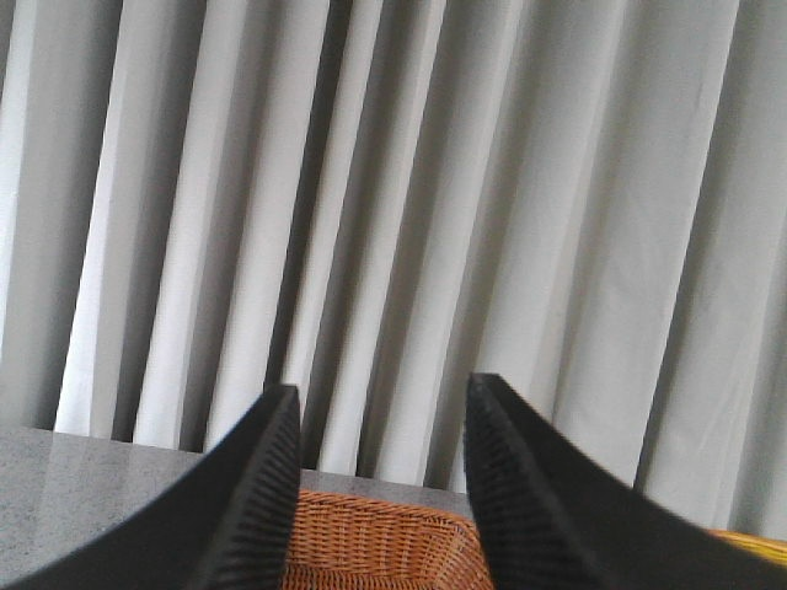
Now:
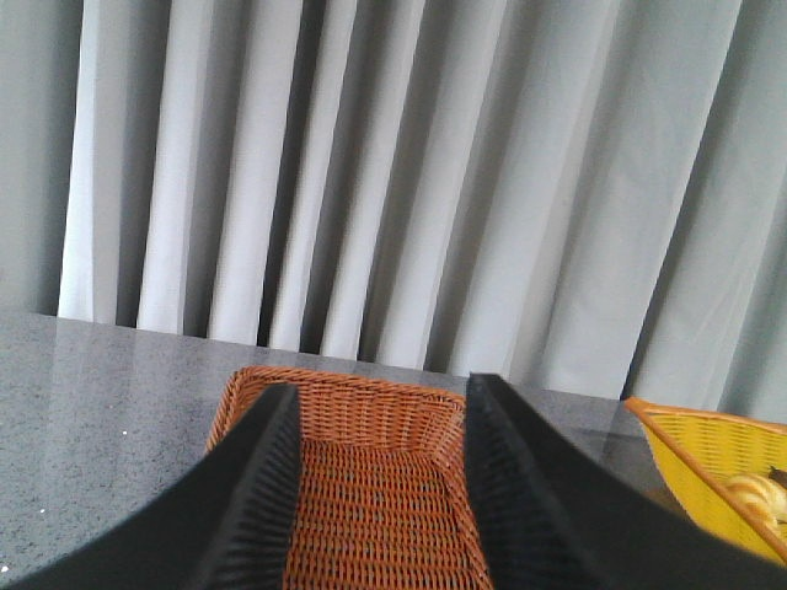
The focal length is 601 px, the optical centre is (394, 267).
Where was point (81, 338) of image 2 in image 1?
[77, 454]
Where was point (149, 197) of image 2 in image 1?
[154, 309]
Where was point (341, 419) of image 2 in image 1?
[338, 544]
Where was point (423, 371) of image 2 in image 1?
[423, 488]
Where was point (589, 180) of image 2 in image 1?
[582, 292]
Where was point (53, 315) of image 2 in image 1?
[49, 429]
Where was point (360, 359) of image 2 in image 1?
[359, 475]
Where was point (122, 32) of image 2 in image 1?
[139, 158]
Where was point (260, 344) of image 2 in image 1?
hidden
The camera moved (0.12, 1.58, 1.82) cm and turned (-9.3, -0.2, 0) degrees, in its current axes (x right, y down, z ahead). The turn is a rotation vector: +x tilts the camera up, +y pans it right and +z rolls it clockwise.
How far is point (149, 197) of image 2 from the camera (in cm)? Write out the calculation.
Match in image 1: (154, 309)
Lens distortion: small
Without the rotation = (154, 309) rotated by (9.3, 0.2, 0) degrees = (156, 211)
Disparity in y = 211 - 197 = 14 px
Pixels from centre = 211 - 267 = -56 px
Depth = (focal length * move down - pixels from centre * move ahead) / disparity = (601 * 1.58 - (-56) * 1.82) / 14 = (949.58 - (-101.92)) / 14 = 1051.5 / 14 = 75.1 cm
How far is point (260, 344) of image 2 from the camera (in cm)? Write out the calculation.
Match in image 1: hidden, so can't triangulate
Depth ≈ 80.2 cm
